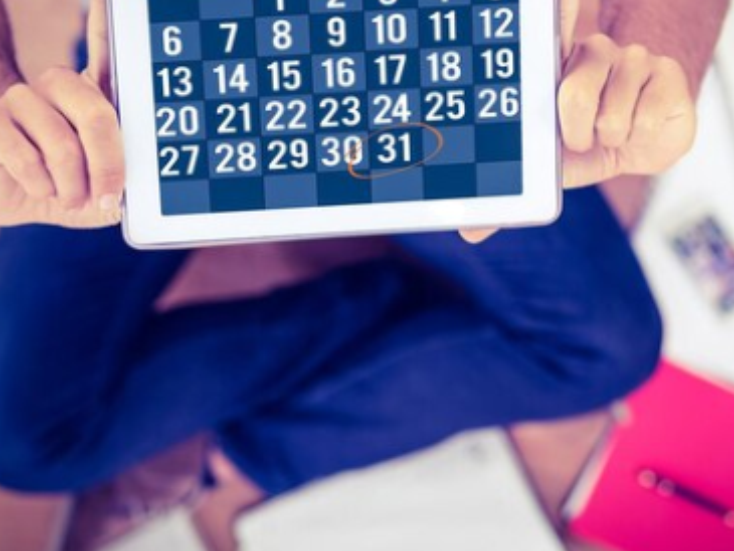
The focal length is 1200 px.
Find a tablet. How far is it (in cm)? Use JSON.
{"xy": [334, 67], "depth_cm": 74.1}
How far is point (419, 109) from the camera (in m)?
0.74
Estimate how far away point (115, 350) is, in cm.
96.0
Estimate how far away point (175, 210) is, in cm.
73.7
